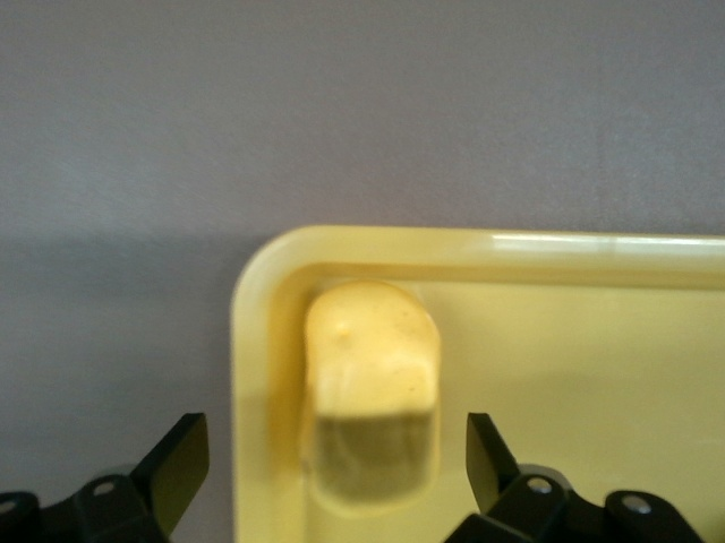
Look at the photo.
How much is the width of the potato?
In reality, the potato is 2.1 in wide.
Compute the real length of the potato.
From one end to the other, the potato is roughly 3.7 in.
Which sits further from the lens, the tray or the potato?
Depth comparison of the potato and the tray: the farther is the tray.
